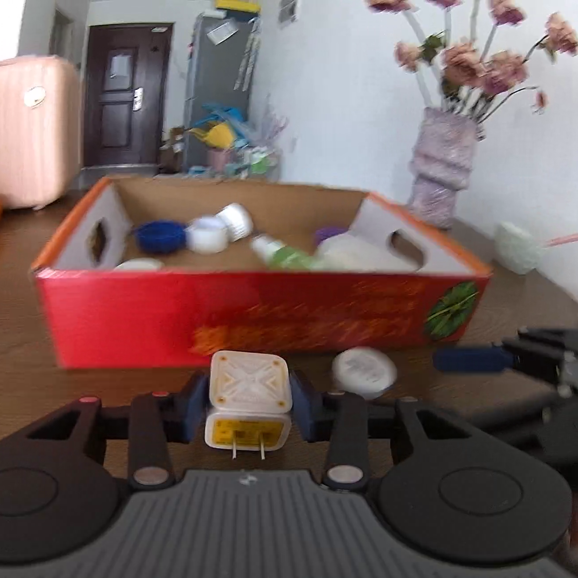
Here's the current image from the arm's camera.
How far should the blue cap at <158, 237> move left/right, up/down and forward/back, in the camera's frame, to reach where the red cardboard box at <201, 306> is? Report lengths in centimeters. right 6.4 cm; down 6.3 cm; back 14.1 cm
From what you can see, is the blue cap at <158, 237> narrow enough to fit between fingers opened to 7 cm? yes
